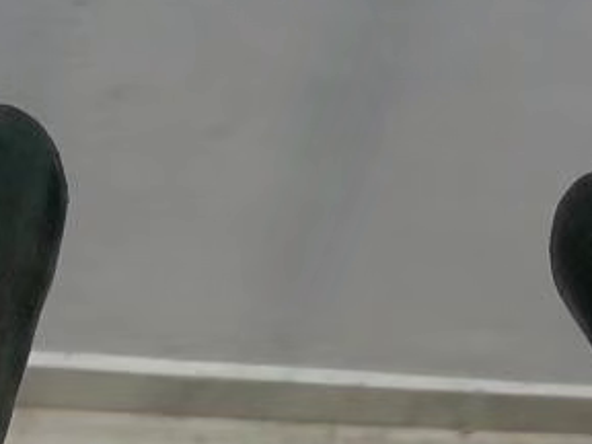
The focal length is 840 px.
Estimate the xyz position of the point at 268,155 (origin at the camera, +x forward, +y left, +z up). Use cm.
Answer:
(76.0, 2.6, 6.1)

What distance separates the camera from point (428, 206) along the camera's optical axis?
0.813 meters

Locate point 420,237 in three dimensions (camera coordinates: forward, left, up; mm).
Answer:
(836, -122, -15)

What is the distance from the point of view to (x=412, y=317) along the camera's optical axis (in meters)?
0.913

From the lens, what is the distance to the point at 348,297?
0.882 m

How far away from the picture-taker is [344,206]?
0.803m

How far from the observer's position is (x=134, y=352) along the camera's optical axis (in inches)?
35.60

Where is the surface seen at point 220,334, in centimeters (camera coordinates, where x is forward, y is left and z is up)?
(89.9, 8.1, -11.8)

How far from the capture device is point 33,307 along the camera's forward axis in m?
0.089

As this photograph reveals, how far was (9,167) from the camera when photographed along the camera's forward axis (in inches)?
3.39

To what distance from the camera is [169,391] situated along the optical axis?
0.935 meters

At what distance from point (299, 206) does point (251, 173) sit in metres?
0.059

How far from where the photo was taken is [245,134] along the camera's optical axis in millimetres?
743
